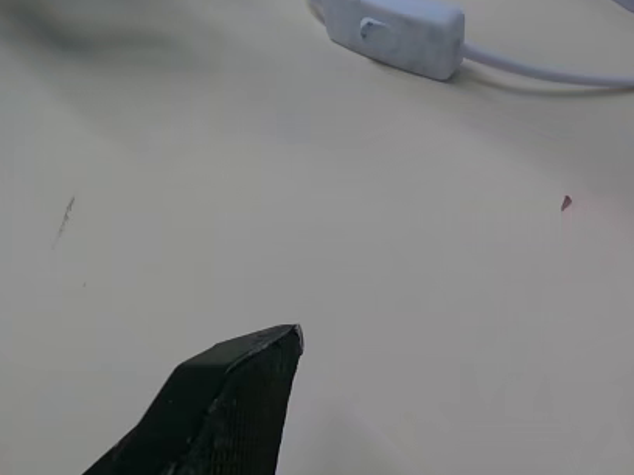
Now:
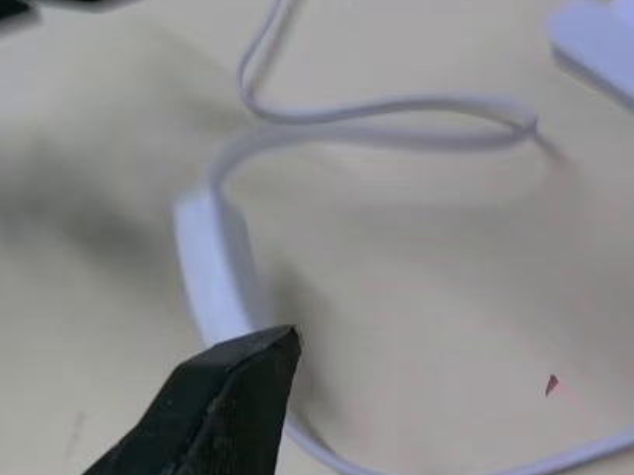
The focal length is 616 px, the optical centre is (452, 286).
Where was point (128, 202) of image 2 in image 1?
[102, 20]
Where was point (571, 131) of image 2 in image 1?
[569, 14]
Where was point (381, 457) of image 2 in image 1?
[397, 250]
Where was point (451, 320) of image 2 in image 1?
[461, 148]
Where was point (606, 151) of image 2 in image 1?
[603, 33]
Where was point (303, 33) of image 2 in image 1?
out of view
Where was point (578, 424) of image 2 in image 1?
[589, 236]
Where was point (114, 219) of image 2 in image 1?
[85, 33]
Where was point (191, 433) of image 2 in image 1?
on the gripper
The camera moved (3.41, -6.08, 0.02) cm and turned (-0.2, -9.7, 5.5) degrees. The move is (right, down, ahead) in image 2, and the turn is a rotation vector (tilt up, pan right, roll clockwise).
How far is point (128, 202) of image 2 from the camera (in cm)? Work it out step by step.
Same point in image 1: (102, 20)
Lens distortion: small
Without the rotation = (102, 20) rotated by (0.2, 9.7, -5.5) degrees = (207, 66)
Shift in y = 66 - 202 = -136 px
Pixels from centre = 66 - 286 = -220 px
Depth = (focal length * move down - pixels from centre * move ahead) / shift = (616 * (-6.08) - (-220) * 0.02) / (-136) = (-3745.28 - (-4.4)) / (-136) = -3740.88 / (-136) = 27.5 cm
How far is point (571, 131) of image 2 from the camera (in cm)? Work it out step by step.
Same point in image 1: (569, 14)
Lens distortion: small
Without the rotation = (569, 14) rotated by (0.2, 9.7, -5.5) degrees = (653, -16)
Shift in y = -16 - 131 = -147 px
Pixels from centre = -16 - 286 = -302 px
Depth = (focal length * move down - pixels from centre * move ahead) / shift = (616 * (-6.08) - (-302) * 0.02) / (-147) = (-3745.28 - (-6.04)) / (-147) = -3739.24 / (-147) = 25.4 cm
